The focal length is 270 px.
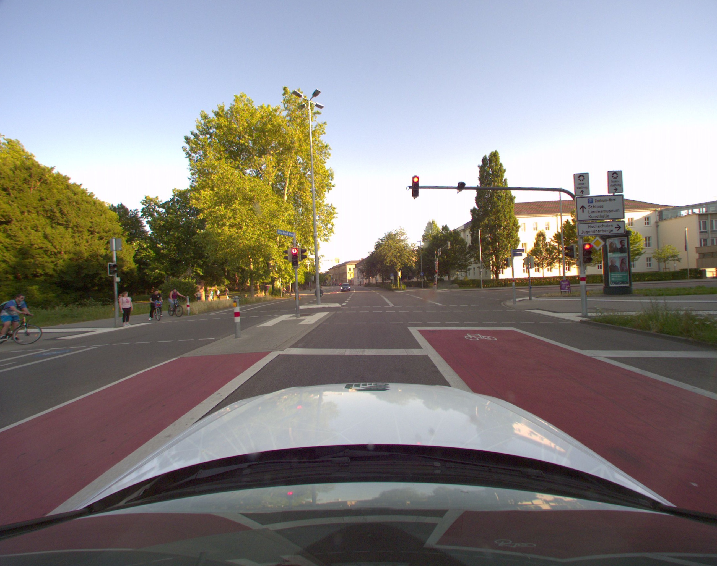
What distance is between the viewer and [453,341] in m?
6.75

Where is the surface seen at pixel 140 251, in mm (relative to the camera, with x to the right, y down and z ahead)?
(-35130, -4662, 42237)

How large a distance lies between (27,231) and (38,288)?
18.1 feet

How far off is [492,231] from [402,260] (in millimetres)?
14717

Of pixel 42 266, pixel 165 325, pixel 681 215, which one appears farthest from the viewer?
pixel 681 215

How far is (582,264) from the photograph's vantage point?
44.0 metres

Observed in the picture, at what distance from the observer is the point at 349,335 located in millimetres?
7797

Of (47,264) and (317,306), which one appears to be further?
(47,264)

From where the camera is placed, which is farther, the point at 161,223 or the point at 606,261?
the point at 161,223

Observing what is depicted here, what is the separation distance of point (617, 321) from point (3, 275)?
43754 mm

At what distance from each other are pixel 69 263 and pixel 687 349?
41809 millimetres

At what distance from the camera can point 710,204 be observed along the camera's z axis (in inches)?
1926

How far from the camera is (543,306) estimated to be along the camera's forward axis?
576 inches

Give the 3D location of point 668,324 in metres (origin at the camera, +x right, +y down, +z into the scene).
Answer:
(8.13, 1.15, 7.14)

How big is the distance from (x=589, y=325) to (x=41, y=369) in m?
15.1

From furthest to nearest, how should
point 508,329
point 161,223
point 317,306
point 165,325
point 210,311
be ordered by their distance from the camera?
1. point 161,223
2. point 210,311
3. point 317,306
4. point 165,325
5. point 508,329

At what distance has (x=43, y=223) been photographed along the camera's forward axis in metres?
26.4

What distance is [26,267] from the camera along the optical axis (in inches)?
979

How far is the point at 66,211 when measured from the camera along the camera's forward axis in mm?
28153

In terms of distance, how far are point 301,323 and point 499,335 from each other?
680 centimetres

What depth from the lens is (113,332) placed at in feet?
38.6

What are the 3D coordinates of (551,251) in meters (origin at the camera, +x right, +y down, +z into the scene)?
(29.32, -4.67, 41.90)

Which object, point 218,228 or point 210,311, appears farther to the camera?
point 218,228
